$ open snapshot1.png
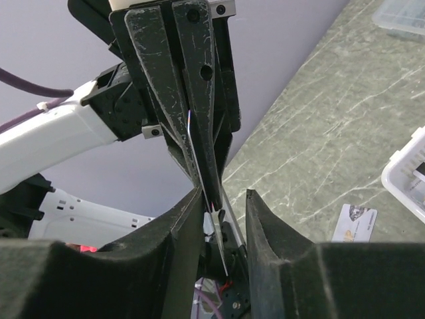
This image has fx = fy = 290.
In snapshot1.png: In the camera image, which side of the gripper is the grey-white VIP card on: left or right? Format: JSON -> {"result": "right"}
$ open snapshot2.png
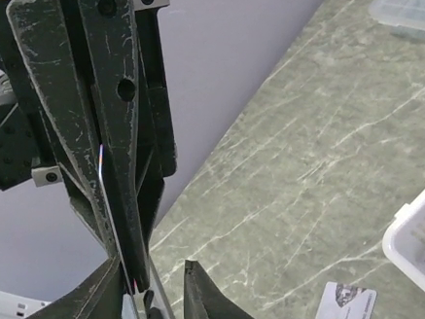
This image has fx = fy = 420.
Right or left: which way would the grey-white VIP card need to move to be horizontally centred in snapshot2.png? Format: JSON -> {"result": "left"}
